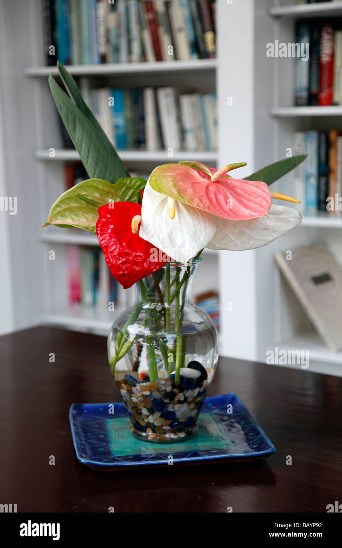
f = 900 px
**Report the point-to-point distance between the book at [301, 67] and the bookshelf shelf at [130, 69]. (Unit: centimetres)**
approximately 44 cm

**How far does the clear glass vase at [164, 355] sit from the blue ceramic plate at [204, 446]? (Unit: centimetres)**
approximately 13 cm

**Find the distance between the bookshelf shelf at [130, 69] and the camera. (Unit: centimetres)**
approximately 232 cm

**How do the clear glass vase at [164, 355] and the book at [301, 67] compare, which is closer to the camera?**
the clear glass vase

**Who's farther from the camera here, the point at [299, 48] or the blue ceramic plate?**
the point at [299, 48]

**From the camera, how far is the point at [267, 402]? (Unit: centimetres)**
approximately 132 cm

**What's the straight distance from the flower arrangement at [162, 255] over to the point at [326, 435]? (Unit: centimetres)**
approximately 34 cm

